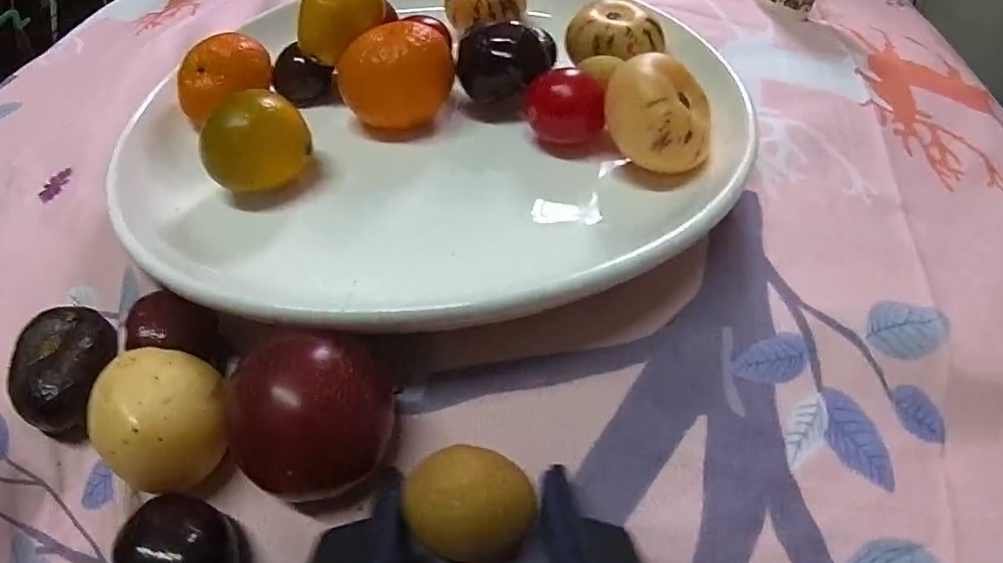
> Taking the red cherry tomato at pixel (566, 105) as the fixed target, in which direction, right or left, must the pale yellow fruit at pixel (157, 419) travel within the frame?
Right.
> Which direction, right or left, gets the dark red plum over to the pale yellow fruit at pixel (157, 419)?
Left.
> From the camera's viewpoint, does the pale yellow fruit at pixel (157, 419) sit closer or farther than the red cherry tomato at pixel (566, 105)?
Closer.
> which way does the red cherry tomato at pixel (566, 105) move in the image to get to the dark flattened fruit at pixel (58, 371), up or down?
Down.
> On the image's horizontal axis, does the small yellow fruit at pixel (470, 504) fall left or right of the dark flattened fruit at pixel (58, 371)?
Right.
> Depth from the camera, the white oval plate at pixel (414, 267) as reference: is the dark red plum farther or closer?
Closer.
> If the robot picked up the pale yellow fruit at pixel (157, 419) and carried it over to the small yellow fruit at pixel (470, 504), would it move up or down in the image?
Down.
